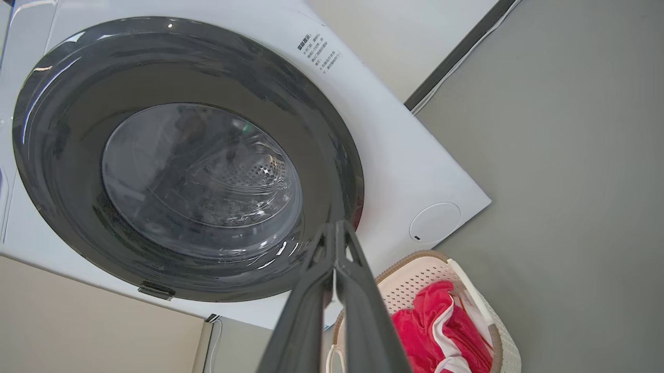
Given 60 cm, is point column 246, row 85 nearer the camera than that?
yes

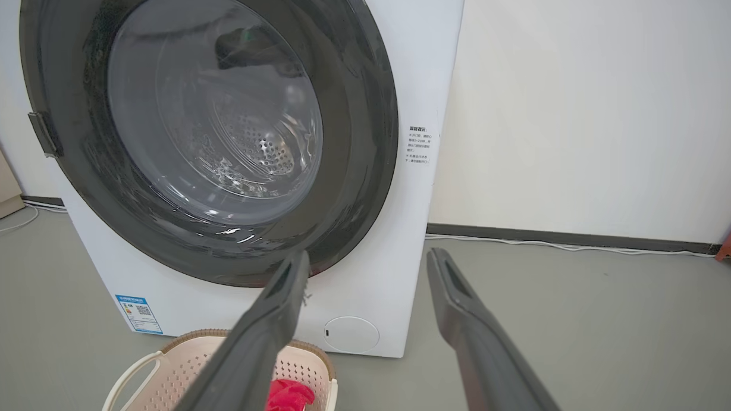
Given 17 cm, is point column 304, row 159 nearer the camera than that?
no

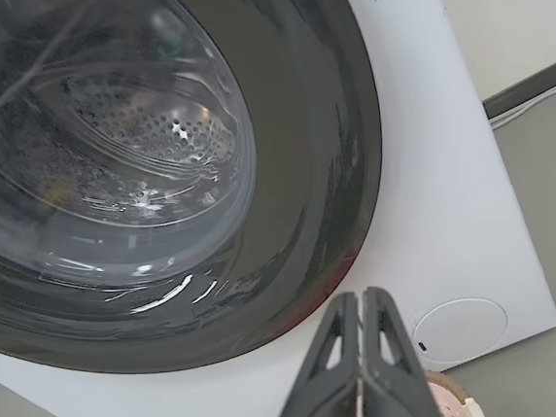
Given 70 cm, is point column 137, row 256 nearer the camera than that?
yes

